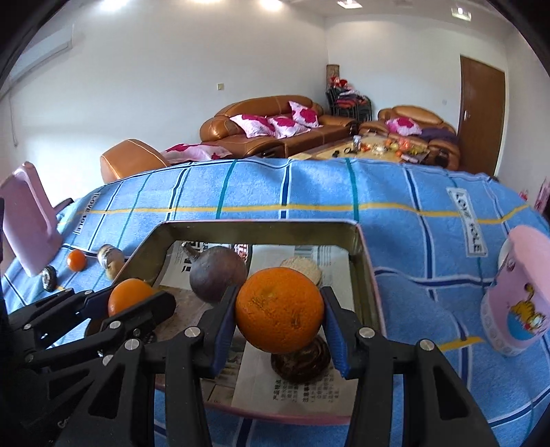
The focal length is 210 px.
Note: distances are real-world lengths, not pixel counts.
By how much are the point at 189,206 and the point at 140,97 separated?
2272 mm

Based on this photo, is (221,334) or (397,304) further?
(397,304)

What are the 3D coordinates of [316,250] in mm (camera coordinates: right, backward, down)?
(37, -200, 13)

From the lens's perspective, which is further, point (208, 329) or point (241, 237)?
point (241, 237)

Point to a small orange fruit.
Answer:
(76, 260)

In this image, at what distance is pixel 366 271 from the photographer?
13.5cm

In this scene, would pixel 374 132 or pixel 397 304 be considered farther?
pixel 374 132

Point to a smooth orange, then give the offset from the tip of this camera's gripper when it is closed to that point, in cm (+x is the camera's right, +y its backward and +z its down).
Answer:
(129, 296), offset (-9.6, 2.2, 0.2)

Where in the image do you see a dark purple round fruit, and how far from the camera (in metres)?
(217, 275), 0.147 metres

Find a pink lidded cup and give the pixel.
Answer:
(516, 303)

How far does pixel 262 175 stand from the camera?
0.828ft

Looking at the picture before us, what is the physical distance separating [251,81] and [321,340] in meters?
3.118

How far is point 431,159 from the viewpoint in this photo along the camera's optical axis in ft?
6.854

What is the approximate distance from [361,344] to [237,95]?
2.956m

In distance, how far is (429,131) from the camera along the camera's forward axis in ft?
7.078

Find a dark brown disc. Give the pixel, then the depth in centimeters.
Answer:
[303,359], 10.8 centimeters

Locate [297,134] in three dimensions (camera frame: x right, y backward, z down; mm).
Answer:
(233, -2194, -1160)

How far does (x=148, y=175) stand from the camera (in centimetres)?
30.0

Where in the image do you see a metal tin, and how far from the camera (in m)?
(193, 225), 0.200 m

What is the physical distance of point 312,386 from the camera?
0.110 metres

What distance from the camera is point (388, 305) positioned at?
0.147 m

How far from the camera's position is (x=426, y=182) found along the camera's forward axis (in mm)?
208

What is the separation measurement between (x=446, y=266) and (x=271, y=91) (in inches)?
129.04
